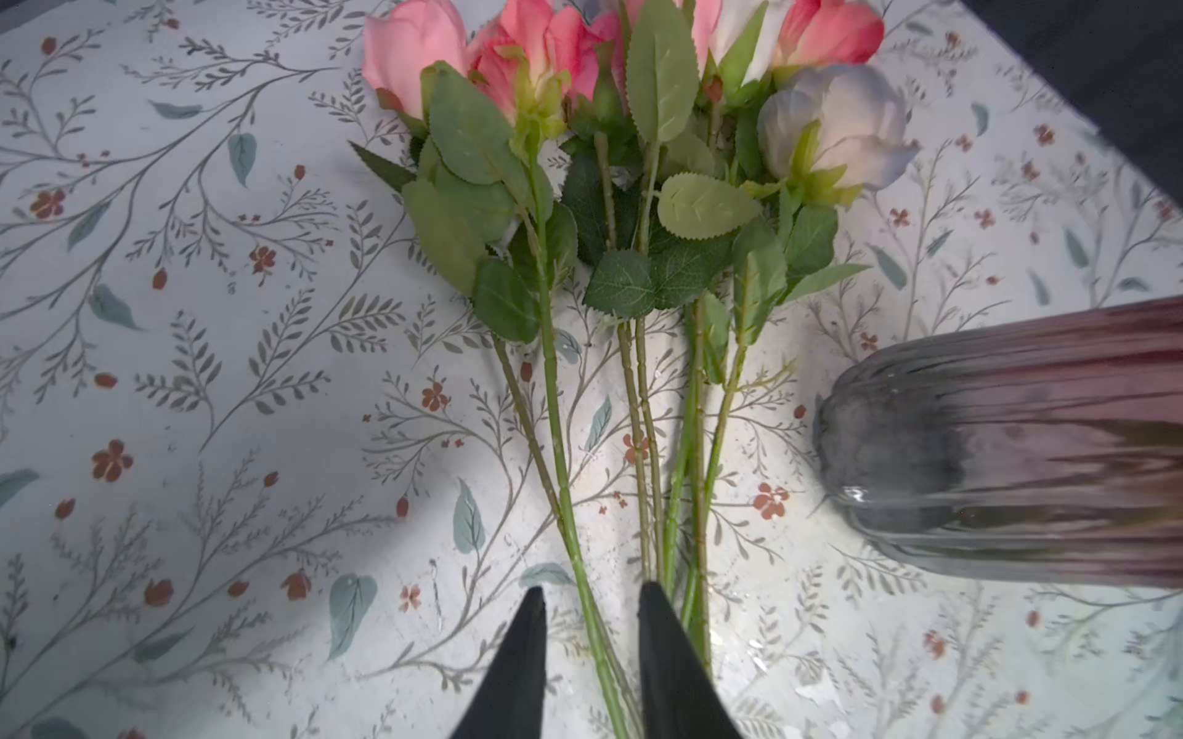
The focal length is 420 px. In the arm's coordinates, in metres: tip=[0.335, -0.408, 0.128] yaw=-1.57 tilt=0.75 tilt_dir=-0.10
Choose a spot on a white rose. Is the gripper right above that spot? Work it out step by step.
White rose: at (848, 98)
Going straight down, the gripper lands at: (568, 556)
Gap right in the image ≈ 0.134 m
Gap up in the image ≈ 0.200 m
Image right, in the arm's axes = (cos(yaw), sin(yaw)) = (cos(-1.57), sin(-1.57)) = (0.001, -1.000)
Image up, in the arm's axes = (-sin(yaw), cos(yaw)) = (1.000, 0.001)
Move = gap right × image right + gap up × image up = 0.134 × (0.001, -1.000) + 0.200 × (1.000, 0.001) = (0.200, -0.134) m
Goal = tip + move = (0.335, -0.408) + (0.200, -0.134) = (0.535, -0.542) m
Length of the move = √(0.200² + (-0.134)²) = 0.241 m
Lined up (within 0.02 m)? 0.241 ≥ 0.02, so no
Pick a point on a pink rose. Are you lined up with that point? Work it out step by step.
Pink rose: at (421, 37)
Going straight down, the gripper lands at: (568, 556)
Gap right in the image ≈ -0.077 m
Gap up in the image ≈ 0.227 m
Image right, in the arm's axes = (cos(yaw), sin(yaw)) = (cos(-1.57), sin(-1.57)) = (0.001, -1.000)
Image up, in the arm's axes = (-sin(yaw), cos(yaw)) = (1.000, 0.001)
Move = gap right × image right + gap up × image up = -0.077 × (0.001, -1.000) + 0.227 × (1.000, 0.001) = (0.227, 0.077) m
Goal = tip + move = (0.335, -0.408) + (0.227, 0.077) = (0.562, -0.331) m
Length of the move = √(0.227² + 0.077²) = 0.240 m
Lined up (within 0.02 m)? 0.240 ≥ 0.02, so no
